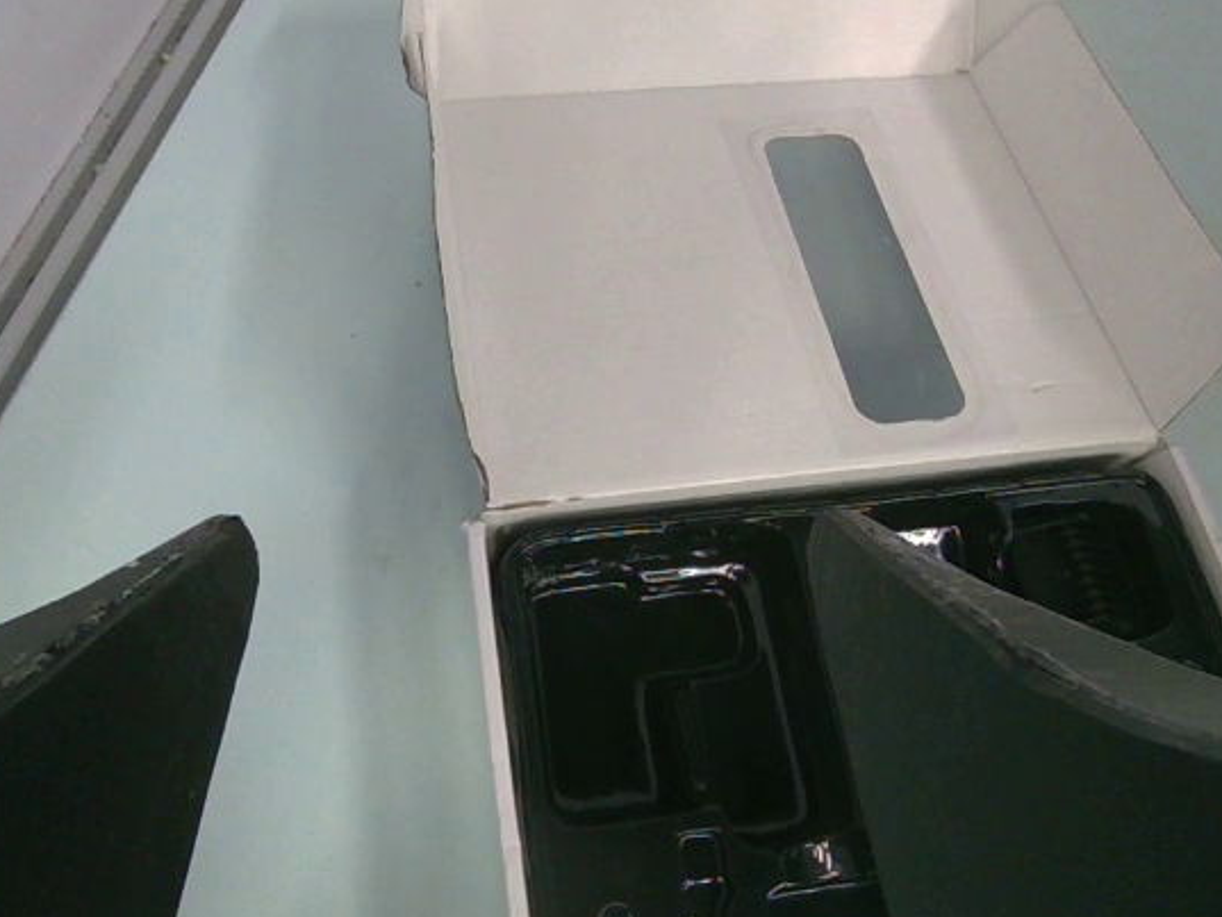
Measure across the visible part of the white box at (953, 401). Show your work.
True size ≈ 26.8 cm
Opposite edges: (479, 461), (1218, 369)
Apparent size = sqrt((1218 - 479)^2 + (461 - 369)^2) = 745 px
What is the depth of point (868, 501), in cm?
35.4
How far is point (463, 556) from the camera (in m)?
0.394
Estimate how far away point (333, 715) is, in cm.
36.5
